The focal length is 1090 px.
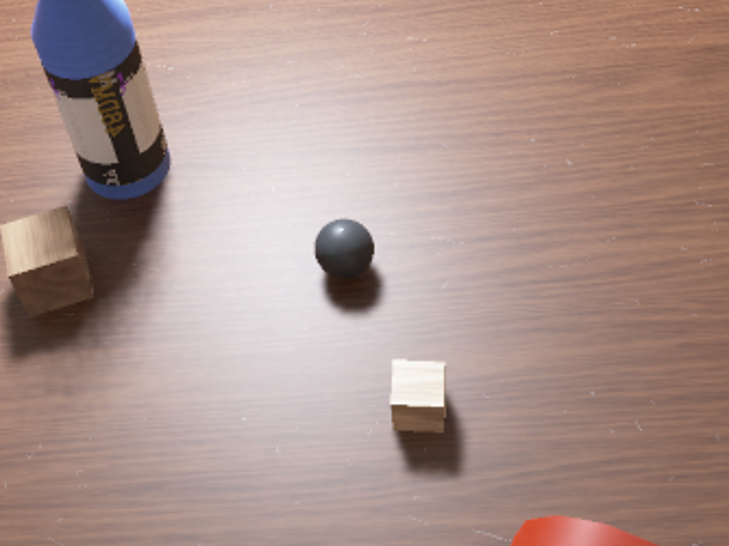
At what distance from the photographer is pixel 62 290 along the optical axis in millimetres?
725

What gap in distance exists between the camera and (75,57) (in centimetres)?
68.3

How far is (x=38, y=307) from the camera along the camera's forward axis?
0.730 m

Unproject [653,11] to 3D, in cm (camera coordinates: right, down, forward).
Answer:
(22.6, -20.7, 87.7)

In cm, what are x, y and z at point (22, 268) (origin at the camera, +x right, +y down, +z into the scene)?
(-22.4, -0.3, 70.0)

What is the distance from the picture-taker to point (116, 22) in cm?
68.9

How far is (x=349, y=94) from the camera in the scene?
84.5 cm

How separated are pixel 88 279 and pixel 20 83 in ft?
0.799

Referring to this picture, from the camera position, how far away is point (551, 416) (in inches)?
26.29

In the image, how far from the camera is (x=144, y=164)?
30.58 inches

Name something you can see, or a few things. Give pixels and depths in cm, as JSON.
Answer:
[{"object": "ball", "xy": [344, 249], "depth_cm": 70.8}, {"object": "cube", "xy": [418, 396], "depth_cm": 64.6}, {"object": "bottle", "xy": [96, 75], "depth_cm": 69.8}]

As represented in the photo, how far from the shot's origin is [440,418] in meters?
0.652
